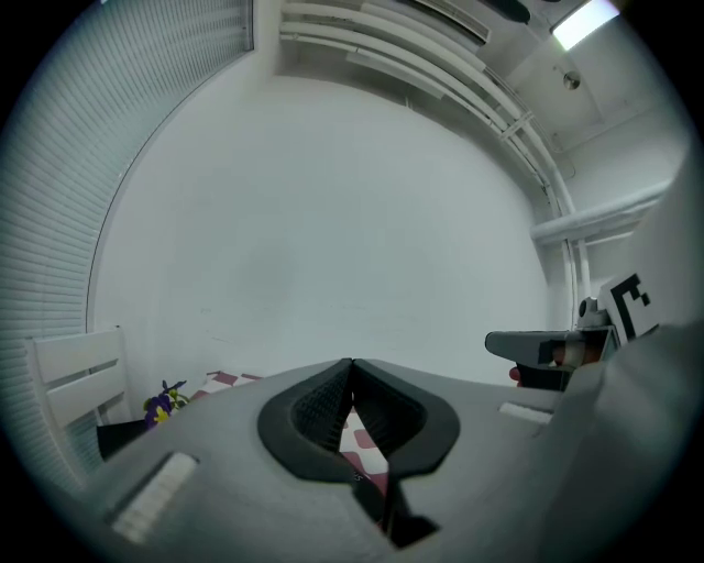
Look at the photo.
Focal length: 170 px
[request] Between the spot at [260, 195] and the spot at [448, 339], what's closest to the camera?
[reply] The spot at [260, 195].
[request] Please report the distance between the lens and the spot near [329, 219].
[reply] It's about 64.1 cm away.
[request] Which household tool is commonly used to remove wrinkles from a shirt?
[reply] An iron
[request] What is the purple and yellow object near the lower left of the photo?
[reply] It appears to be a flower with purple and yellow petals.
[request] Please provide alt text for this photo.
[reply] A fisheye view past a dark gripper shows a plain white wall, window blinds on the left and white pipes overhead.
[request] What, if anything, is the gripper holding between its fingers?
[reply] Nothing
